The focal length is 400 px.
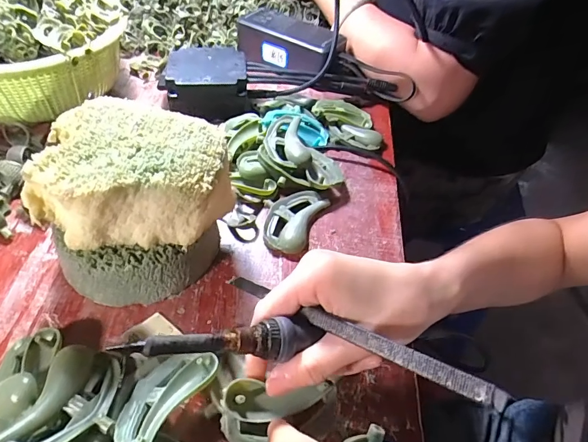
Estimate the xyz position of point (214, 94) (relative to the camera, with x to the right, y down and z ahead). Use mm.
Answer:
(-78, -124, 391)

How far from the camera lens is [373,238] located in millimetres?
330

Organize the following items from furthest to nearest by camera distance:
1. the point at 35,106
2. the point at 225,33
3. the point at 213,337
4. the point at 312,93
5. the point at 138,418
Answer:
1. the point at 225,33
2. the point at 312,93
3. the point at 35,106
4. the point at 138,418
5. the point at 213,337

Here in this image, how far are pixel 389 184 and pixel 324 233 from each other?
0.294ft

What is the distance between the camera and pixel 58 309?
0.269m

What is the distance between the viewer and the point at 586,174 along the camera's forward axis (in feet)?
4.886

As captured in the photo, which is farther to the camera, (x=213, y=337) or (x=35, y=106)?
(x=35, y=106)

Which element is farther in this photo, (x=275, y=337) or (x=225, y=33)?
(x=225, y=33)

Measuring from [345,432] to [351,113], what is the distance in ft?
1.026

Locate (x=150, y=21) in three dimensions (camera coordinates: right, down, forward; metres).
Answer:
(-0.176, -0.245, 0.487)

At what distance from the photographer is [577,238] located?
318 mm

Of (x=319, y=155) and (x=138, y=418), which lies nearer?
(x=138, y=418)

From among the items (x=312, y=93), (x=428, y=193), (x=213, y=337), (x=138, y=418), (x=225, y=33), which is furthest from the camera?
(x=428, y=193)

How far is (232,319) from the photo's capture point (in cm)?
27.2

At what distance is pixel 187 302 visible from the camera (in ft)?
0.916

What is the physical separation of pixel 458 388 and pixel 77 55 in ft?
1.209

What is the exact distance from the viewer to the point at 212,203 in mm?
252

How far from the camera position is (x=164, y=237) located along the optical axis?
0.244 m

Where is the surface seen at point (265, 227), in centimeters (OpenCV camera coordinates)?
(-2.3, 0.5, 32.0)

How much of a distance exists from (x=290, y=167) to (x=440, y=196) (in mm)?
378

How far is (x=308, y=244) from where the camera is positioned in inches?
12.62

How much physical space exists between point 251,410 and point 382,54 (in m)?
0.394

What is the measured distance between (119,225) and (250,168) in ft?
0.482
